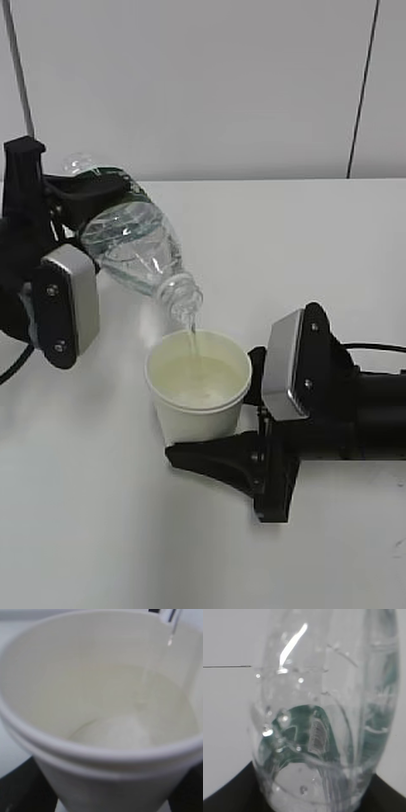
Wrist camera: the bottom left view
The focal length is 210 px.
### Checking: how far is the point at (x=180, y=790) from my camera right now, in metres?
Around 0.088 metres

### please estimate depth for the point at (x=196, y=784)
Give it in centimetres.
Around 7.3 centimetres

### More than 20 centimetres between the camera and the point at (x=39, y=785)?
No

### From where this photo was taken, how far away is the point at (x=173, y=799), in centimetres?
Around 9.7 centimetres

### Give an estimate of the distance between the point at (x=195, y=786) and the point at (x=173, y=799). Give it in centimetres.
Around 2.7 centimetres

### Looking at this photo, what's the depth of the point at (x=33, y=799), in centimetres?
Around 7.3 centimetres

